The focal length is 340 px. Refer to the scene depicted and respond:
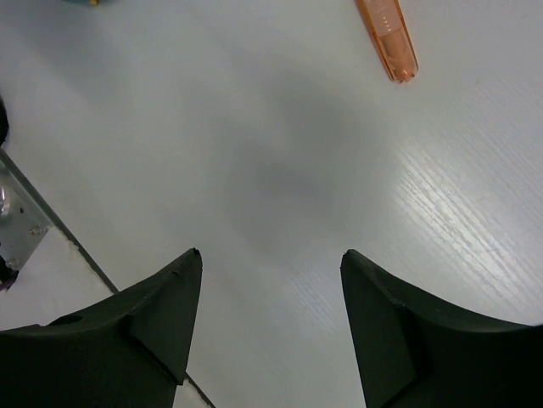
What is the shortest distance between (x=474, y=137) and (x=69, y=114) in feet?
1.28

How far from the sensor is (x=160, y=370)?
0.311 feet

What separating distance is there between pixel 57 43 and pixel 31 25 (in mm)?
37

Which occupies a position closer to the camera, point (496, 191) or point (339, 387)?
point (496, 191)

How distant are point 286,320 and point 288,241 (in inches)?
3.00

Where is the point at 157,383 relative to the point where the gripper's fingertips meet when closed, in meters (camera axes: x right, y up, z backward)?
(-0.031, -0.027, 0.057)

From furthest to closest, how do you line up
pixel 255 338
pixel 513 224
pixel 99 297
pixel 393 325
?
pixel 99 297 → pixel 255 338 → pixel 513 224 → pixel 393 325

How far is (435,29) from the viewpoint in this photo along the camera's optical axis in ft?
0.81

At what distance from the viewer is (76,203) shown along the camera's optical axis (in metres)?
0.37

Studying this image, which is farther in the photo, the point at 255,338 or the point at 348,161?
the point at 255,338

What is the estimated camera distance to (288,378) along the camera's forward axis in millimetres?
324

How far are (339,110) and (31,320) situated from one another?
43.8cm

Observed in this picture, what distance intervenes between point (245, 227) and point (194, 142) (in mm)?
94

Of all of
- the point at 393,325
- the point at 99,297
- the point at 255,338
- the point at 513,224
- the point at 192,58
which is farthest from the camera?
the point at 99,297

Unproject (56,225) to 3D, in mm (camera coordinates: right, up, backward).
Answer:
(-252, -20, -377)

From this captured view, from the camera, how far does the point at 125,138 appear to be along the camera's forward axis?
1.107 ft

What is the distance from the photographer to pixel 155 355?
0.09 metres

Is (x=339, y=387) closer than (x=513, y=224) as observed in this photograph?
No

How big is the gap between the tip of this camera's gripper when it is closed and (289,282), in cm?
16.8

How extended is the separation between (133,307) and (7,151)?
1.383 ft

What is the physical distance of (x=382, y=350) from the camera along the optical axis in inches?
3.72

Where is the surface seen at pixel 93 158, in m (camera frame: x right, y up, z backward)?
(-0.196, 0.053, -0.352)

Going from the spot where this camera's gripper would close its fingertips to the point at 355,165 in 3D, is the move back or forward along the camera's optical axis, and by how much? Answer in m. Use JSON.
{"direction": "forward", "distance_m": 0.129}

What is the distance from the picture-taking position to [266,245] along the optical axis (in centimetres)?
31.1

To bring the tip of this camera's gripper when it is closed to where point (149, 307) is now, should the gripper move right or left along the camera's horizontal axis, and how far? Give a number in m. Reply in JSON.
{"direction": "left", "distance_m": 0.030}

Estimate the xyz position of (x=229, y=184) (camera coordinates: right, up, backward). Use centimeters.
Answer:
(-4.5, 2.3, -31.2)

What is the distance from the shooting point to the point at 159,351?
9.3 cm
